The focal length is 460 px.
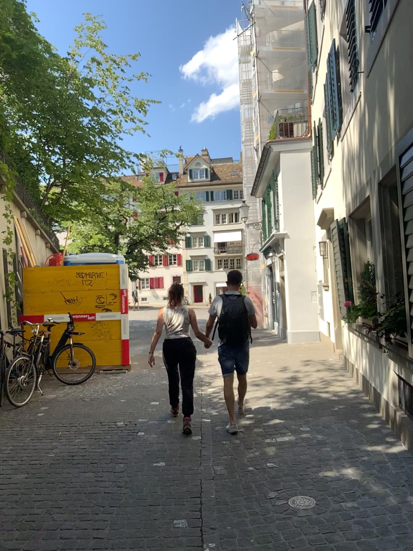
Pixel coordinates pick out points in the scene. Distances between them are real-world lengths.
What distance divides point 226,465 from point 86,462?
1243 millimetres

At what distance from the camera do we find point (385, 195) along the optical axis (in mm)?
4277

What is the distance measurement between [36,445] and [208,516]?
2284mm

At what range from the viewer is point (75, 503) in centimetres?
330

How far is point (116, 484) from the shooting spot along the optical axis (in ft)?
11.9

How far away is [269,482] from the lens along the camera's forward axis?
3.52 metres

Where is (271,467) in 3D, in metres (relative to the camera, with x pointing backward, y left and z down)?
(-3.81, -0.52, 1.59)

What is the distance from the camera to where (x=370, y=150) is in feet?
15.0

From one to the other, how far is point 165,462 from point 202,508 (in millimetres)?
910

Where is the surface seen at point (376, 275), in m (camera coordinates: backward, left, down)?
(-4.80, -1.76, 0.02)

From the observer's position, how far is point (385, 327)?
4.12 metres

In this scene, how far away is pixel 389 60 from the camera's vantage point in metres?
3.78

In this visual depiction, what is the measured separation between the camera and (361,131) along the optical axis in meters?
4.90

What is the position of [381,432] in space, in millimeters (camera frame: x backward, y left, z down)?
(-4340, -1629, 1490)

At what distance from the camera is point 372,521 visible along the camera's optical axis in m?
2.83
